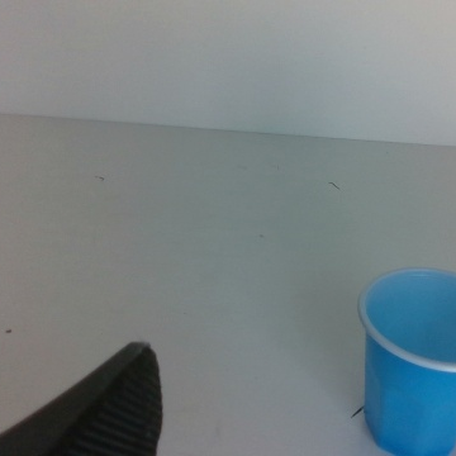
distance gripper fingertips→the cup in cm?
19.3
